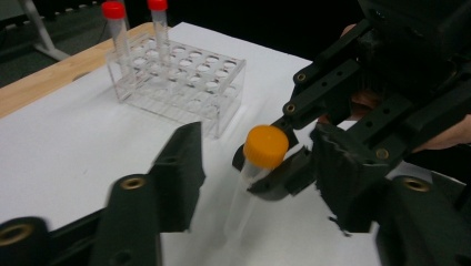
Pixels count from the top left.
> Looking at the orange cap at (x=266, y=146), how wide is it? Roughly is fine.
2 centimeters.
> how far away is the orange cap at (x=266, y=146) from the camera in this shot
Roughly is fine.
12 centimeters.
